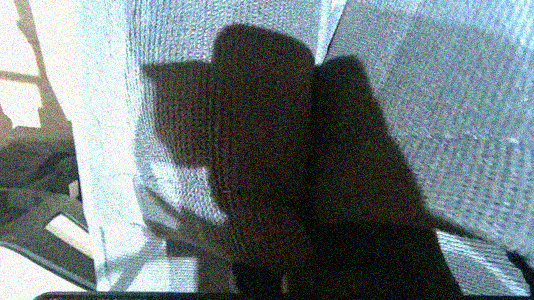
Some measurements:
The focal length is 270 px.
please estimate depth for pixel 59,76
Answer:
Roughly 405 mm.
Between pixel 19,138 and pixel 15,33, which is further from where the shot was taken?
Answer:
I think pixel 19,138.
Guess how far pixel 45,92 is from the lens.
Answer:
Depth: 413 mm.
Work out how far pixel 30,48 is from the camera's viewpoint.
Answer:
Roughly 389 mm.
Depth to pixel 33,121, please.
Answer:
430 mm from the camera.
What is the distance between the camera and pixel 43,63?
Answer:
Somewhere near 397 mm.
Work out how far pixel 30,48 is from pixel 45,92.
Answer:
It comes to 63 mm.
